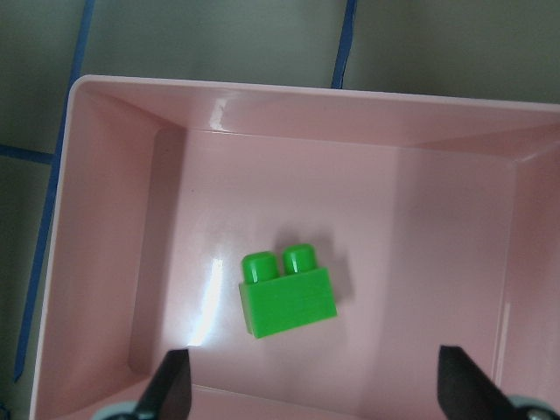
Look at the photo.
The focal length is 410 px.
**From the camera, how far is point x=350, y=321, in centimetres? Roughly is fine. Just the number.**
33

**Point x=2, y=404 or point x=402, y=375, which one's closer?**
point x=402, y=375

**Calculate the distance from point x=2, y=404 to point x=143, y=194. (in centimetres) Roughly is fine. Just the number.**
25

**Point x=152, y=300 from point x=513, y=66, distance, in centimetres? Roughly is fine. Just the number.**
35

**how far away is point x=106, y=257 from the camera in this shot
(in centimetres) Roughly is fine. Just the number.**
32

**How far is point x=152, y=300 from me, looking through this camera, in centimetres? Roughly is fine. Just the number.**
36

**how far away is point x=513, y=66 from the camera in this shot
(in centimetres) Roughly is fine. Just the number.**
32

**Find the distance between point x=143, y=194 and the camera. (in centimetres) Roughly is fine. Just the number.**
36

